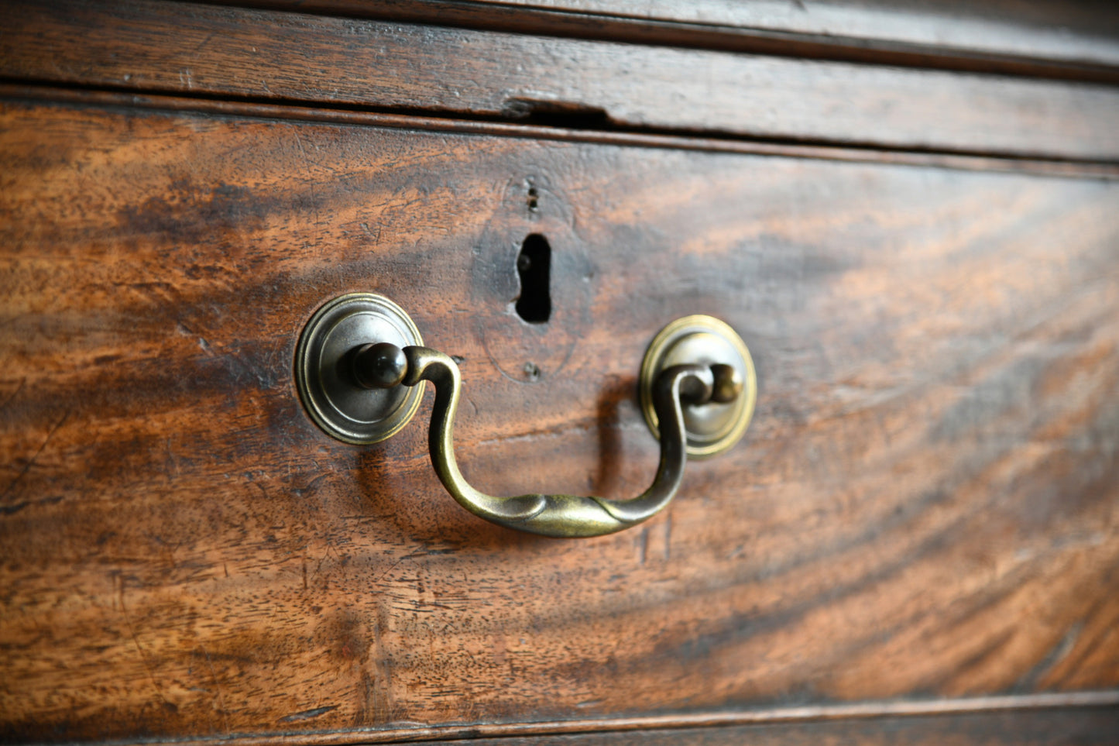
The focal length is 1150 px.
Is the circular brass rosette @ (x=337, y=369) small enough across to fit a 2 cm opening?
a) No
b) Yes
a) No
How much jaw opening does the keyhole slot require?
0.8 cm
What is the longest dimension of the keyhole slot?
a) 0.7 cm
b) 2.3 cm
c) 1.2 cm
b) 2.3 cm
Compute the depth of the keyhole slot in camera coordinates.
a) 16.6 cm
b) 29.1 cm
b) 29.1 cm
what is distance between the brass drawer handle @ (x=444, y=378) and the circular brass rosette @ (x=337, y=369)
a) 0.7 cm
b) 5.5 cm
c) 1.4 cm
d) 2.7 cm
d) 2.7 cm
